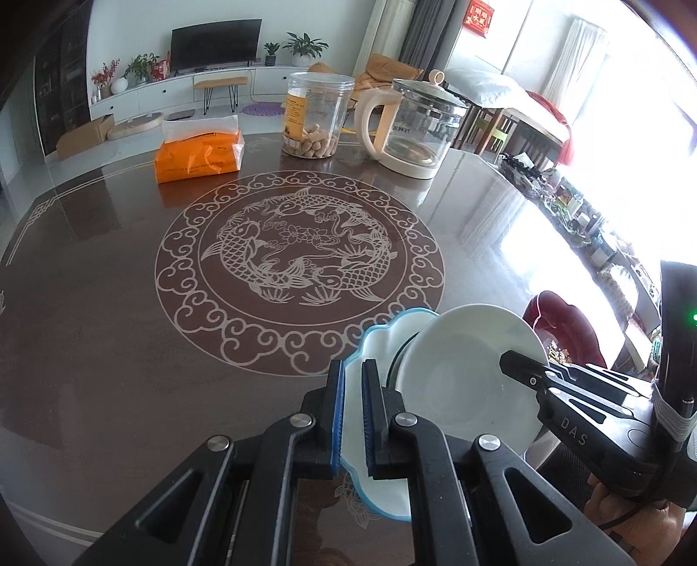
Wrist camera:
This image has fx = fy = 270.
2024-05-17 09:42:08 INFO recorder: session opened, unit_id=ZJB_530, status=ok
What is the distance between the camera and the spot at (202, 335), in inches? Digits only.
8.5

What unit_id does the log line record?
The log line records the unit_id as ZJB_530.

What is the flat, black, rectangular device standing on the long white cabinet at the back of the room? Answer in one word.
Television

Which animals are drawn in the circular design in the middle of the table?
Fish with scales

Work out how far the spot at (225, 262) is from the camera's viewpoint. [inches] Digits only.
10.5

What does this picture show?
Black grippers are handling pale dishes at a shiny brown round table, with a bright living room in the background.

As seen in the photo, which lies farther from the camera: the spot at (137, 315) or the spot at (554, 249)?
spot at (554, 249)

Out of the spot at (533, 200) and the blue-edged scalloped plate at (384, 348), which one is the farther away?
spot at (533, 200)

